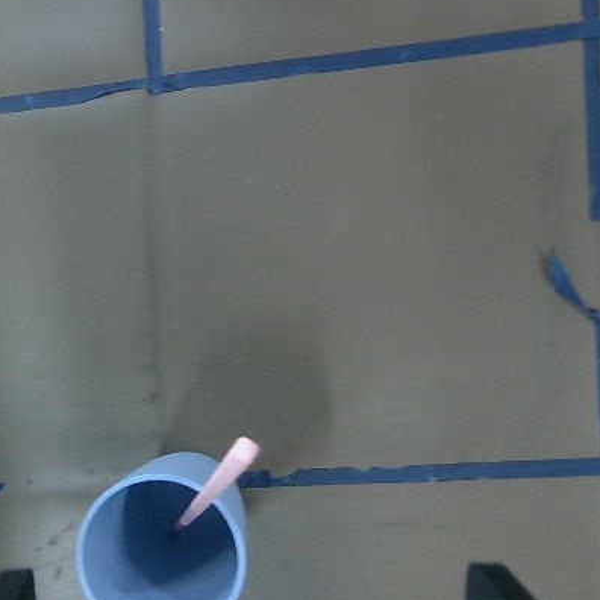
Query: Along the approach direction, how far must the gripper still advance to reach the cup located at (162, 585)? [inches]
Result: 8.1
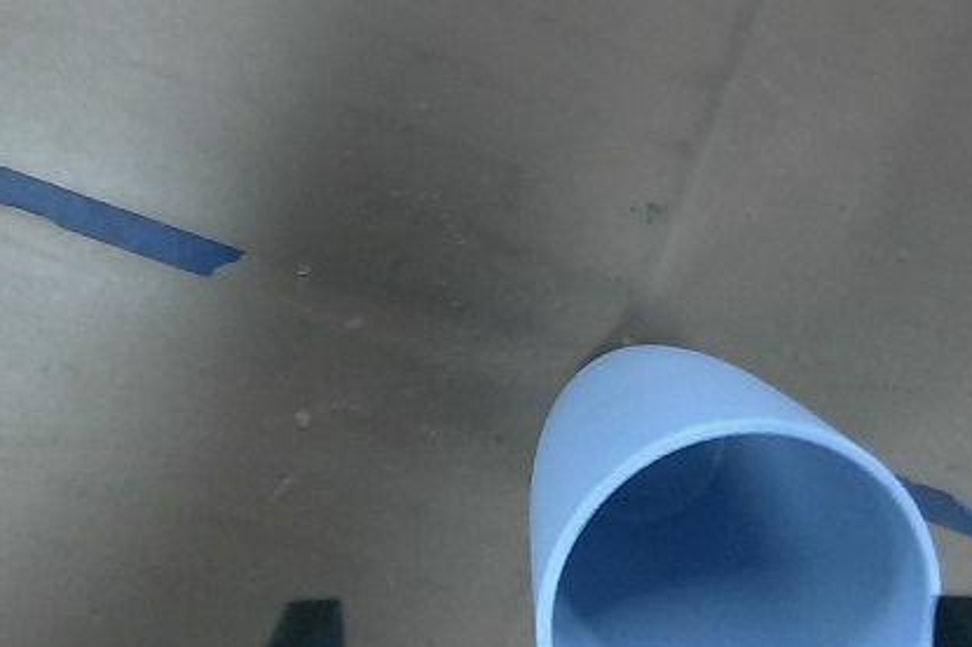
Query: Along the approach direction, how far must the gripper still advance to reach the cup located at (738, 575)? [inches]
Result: 4.4
